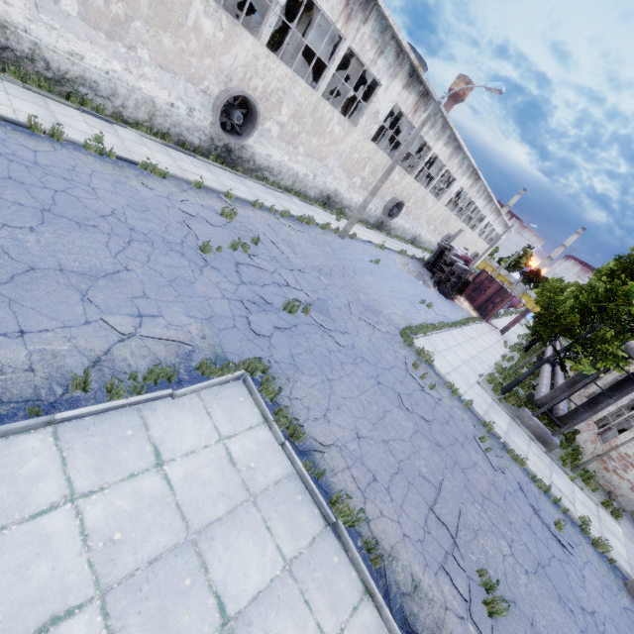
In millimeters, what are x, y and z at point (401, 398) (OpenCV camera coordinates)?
(2530, 2441, 9469)

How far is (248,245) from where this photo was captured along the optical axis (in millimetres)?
10461

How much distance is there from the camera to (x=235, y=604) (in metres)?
3.75

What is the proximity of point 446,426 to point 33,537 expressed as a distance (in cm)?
977

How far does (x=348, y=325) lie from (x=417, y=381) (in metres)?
3.08

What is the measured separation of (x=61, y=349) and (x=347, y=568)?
5.45m

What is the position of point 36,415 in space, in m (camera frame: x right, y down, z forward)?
(-3.50, 1.23, 3.96)

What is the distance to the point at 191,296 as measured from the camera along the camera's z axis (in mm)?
7395

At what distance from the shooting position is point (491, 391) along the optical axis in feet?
49.6

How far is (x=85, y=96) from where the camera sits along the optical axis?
11.6m

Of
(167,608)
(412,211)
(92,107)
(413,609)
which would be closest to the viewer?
(167,608)

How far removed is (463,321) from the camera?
72.4 feet

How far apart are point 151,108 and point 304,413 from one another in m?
14.0

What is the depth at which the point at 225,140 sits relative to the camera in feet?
51.8

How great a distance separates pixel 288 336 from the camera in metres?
8.53

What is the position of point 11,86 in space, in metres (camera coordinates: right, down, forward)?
(-9.33, -7.03, 9.68)

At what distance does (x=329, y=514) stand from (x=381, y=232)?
95.8 ft

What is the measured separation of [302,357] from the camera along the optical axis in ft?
26.9

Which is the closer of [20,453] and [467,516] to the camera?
[20,453]

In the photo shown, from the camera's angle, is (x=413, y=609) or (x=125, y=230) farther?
(x=125, y=230)

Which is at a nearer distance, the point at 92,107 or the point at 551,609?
the point at 551,609

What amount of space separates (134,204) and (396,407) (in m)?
9.35

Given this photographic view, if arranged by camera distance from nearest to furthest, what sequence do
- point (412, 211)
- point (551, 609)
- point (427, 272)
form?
point (551, 609)
point (427, 272)
point (412, 211)
